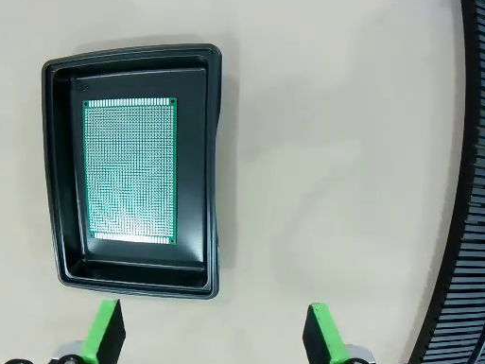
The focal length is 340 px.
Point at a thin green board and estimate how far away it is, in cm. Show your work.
Location: (129, 134)
Edges: (129, 240), (130, 98)
Size in pixels = sqrt((130 - 129)^2 + (240 - 98)^2) = 142 px
Real size: about 12.0 cm
Distance = focal length * real size / size in pixels = 340 * 12.0 / 142 = 28.7 cm
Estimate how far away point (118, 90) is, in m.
0.253
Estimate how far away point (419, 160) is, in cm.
23.6
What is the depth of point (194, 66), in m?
0.236
